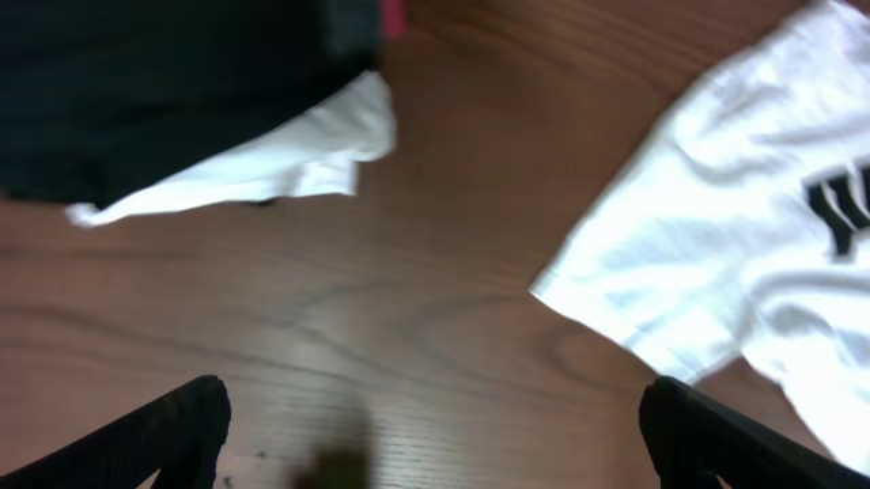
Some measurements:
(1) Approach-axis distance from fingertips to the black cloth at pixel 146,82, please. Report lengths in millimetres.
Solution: 144 mm
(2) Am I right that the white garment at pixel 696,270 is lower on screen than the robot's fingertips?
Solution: no
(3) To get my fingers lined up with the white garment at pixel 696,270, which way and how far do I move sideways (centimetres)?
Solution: right: 22.5 cm
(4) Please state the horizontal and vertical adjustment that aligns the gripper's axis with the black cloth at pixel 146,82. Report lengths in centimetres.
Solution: left: 13.5 cm and up: 5.1 cm
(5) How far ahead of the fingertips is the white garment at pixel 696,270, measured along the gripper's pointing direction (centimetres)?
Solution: 26.2 cm
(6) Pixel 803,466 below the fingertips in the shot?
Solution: yes
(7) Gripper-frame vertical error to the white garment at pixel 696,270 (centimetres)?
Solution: down: 11.6 cm
